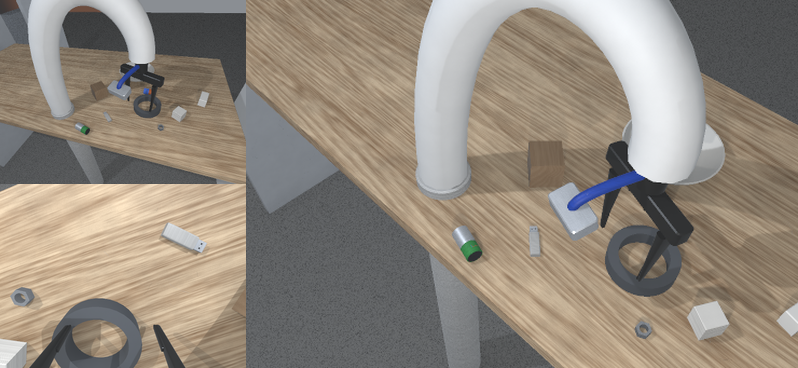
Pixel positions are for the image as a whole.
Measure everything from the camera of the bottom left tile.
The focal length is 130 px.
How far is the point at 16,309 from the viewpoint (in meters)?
0.169

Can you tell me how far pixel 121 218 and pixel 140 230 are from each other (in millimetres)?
25

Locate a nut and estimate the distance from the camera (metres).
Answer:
[19,298], 0.161 metres

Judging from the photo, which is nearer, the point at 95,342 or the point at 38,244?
the point at 38,244

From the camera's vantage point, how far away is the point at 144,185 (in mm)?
140

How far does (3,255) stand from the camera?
0.153 m

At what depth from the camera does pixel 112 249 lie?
155 mm

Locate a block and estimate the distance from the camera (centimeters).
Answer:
[12, 353], 16.0 centimeters

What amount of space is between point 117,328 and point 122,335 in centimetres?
1.4

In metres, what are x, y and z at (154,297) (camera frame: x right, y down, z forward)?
(0.041, 0.028, 0.171)

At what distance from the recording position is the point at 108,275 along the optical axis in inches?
6.38

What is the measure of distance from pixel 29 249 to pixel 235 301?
266mm

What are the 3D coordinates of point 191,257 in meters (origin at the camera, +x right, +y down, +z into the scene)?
(0.083, -0.022, 0.160)

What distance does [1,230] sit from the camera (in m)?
0.146

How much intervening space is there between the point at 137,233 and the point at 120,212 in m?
0.029

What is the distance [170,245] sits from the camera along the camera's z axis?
15.6cm

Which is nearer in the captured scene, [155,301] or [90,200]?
[90,200]

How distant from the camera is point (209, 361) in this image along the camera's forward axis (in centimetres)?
19.8

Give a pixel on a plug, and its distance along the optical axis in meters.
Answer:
[183, 238], 0.146 meters
